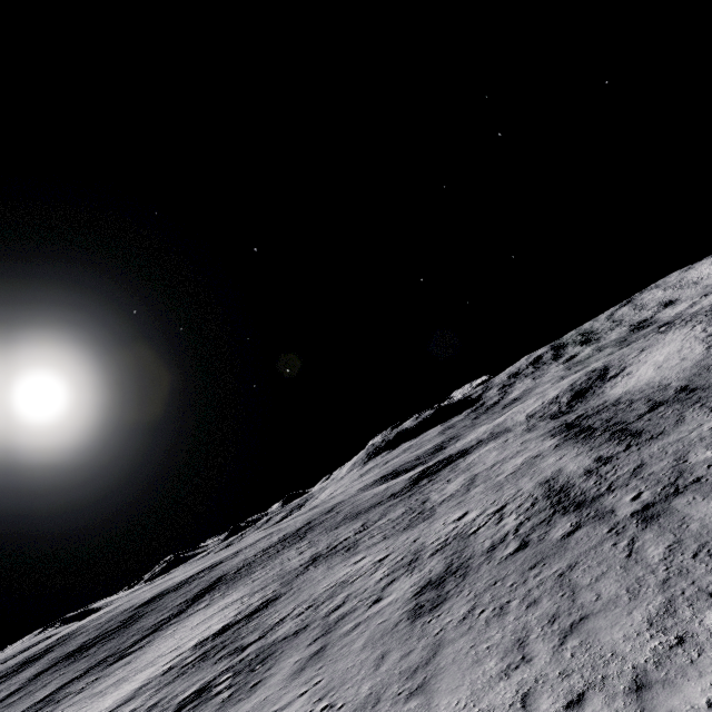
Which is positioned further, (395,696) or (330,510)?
(330,510)

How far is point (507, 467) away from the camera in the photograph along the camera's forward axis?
2820 cm

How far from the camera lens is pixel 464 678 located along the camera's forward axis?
863cm

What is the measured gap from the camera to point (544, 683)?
287 inches

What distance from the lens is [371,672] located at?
10.9 meters

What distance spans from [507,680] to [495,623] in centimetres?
245

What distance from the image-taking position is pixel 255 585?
33.1 meters

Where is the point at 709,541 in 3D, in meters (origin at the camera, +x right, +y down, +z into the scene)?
(9.08, 4.76, 9.15)

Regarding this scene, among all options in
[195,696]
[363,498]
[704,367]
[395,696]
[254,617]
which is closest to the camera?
[395,696]

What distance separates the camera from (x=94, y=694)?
25.0 metres

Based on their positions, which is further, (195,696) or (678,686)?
(195,696)

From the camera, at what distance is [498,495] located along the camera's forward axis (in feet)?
74.5

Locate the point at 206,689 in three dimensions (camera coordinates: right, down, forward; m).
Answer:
(-6.82, 15.18, 16.22)

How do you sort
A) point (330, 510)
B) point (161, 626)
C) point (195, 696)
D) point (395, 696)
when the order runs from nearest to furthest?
1. point (395, 696)
2. point (195, 696)
3. point (161, 626)
4. point (330, 510)

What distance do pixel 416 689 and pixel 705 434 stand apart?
16686mm

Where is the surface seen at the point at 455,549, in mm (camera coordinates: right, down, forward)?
(4982, 9658, 17812)

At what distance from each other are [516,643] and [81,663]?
4842 cm

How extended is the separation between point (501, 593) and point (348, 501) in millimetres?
48598

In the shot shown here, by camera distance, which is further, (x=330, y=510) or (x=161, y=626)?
(x=330, y=510)

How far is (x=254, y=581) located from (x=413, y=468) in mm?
44902

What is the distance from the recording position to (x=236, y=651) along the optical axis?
1934 centimetres

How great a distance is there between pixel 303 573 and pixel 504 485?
17.6 metres

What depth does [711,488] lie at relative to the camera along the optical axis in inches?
456
